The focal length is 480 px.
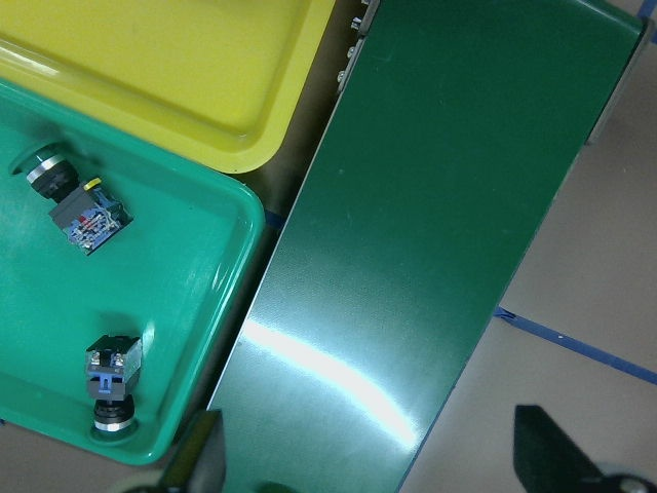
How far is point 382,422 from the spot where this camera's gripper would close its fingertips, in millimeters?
191

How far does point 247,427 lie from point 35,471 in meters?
0.224

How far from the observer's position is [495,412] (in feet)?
1.363

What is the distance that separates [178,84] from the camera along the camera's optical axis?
1.112 feet

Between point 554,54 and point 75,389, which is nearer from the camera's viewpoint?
point 554,54

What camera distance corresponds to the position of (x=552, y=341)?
1.314 ft

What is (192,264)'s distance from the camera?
0.369 m

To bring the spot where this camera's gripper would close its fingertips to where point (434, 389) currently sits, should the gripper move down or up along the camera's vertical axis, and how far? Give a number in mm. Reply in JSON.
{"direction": "down", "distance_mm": 42}

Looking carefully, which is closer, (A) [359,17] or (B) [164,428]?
(A) [359,17]

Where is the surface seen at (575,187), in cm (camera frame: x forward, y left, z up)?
(37.0, -19.0, 4.6)

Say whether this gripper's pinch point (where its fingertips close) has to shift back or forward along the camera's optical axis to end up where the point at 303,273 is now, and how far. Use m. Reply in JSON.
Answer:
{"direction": "forward", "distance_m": 0.148}

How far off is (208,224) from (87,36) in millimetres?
152

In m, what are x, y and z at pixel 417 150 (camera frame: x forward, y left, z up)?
(0.293, -0.053, 0.059)

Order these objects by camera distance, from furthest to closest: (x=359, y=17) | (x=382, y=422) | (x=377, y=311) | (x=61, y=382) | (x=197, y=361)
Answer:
(x=61, y=382)
(x=197, y=361)
(x=382, y=422)
(x=377, y=311)
(x=359, y=17)

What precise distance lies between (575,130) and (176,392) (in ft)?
1.117

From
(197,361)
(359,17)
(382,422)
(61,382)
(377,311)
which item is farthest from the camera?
(61,382)

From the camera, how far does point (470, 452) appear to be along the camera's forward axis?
425 millimetres

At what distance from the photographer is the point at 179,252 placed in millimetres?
366

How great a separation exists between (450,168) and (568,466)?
211mm

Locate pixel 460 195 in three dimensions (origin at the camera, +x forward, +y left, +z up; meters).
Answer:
(0.301, -0.082, 0.032)

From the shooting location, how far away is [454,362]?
32.7cm

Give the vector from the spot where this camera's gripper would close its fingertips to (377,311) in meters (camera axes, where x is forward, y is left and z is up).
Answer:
(0.157, -0.019, 0.015)

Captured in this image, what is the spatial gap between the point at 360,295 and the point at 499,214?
103 millimetres

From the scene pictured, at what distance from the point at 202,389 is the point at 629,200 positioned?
0.376m

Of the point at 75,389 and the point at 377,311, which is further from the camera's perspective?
the point at 75,389

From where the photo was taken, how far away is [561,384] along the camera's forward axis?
16.20 inches

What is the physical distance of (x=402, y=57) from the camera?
0.280 metres
